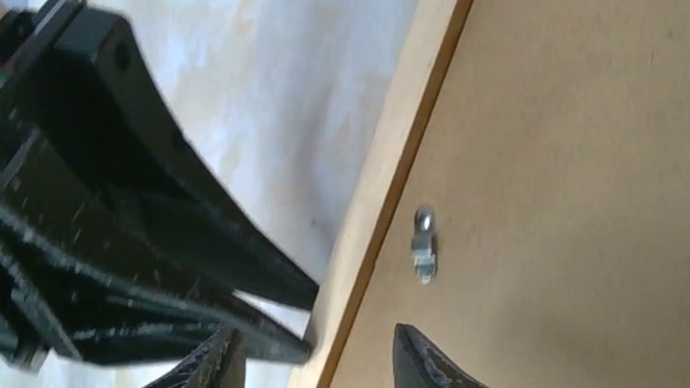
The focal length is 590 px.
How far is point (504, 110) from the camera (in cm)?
16.9
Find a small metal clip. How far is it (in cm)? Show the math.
Pixel: (423, 246)
Opposite edges: (422, 207), (424, 283)
Apparent span = sqrt((424 - 422)^2 + (283 - 207)^2) = 76 px
Real span: about 2.4 cm
Distance from the camera = focal length * real span / apparent span = 590 * 2.4 / 76 = 18.6 cm
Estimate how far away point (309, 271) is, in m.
0.245
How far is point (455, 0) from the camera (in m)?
0.174
